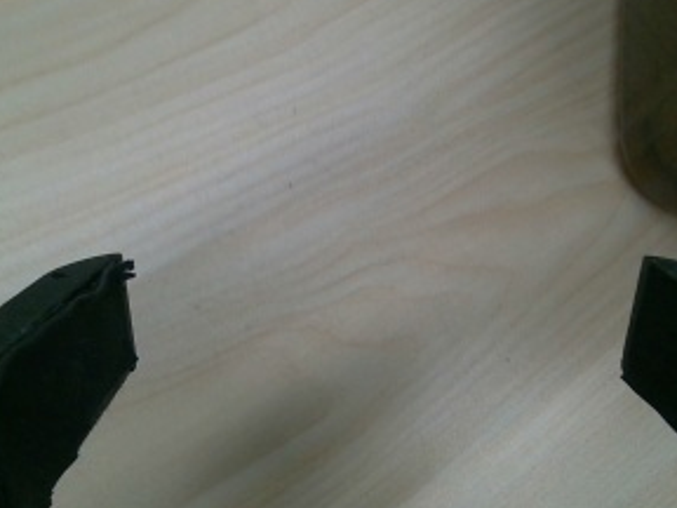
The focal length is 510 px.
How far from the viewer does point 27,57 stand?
0.512 feet

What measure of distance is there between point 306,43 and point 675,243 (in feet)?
0.475

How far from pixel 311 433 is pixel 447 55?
0.452ft

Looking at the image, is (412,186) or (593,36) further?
(593,36)

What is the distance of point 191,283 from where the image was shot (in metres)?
0.143

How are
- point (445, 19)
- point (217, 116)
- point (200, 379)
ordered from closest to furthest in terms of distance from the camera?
point (200, 379)
point (217, 116)
point (445, 19)

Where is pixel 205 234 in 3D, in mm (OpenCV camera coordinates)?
(-39, -6, 148)

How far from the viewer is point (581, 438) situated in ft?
0.492

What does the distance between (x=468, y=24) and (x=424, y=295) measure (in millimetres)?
107

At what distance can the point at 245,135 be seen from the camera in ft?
0.529

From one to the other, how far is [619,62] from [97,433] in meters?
0.218

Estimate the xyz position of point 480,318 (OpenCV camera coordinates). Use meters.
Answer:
(0.043, 0.020, 0.157)

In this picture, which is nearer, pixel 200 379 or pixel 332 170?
pixel 200 379

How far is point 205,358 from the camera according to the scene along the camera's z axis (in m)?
0.138

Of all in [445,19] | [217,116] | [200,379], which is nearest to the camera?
[200,379]

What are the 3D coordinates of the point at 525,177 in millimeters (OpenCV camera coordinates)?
(63, -26, 174)

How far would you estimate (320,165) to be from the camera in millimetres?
164

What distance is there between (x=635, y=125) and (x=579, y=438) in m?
0.114

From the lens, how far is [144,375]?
0.136 metres

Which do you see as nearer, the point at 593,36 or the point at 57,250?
the point at 57,250

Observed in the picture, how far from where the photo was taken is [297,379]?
0.141 meters

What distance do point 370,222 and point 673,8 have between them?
164 millimetres

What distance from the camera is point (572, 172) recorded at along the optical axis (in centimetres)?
17.7
